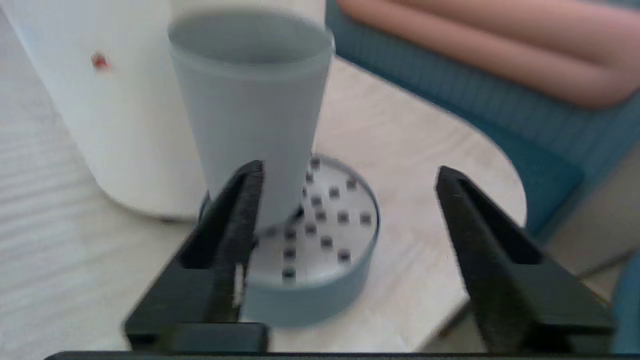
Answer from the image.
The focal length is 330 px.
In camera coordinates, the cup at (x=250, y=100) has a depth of 0.132 m.
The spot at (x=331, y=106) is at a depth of 0.457 m.
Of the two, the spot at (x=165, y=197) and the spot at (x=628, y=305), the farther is the spot at (x=628, y=305).
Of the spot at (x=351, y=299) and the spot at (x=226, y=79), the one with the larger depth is the spot at (x=351, y=299).
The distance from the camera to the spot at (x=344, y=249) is 0.195 m.
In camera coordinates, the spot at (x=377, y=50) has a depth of 1.269 m.
